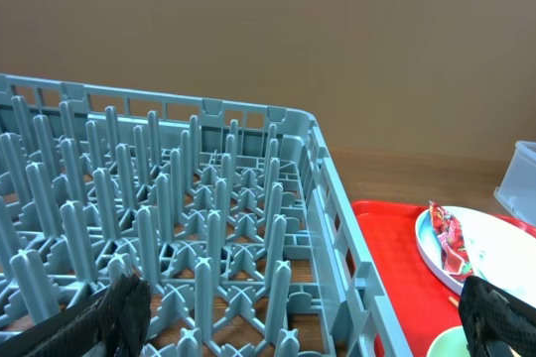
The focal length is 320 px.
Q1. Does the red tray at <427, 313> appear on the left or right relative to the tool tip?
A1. right

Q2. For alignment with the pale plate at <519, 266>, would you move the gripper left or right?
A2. right

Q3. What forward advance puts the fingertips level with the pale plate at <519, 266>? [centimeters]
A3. 23.6

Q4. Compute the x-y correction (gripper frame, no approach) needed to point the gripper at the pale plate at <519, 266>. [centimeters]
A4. 26.5 right and 19.7 down

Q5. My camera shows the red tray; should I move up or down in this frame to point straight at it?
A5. down

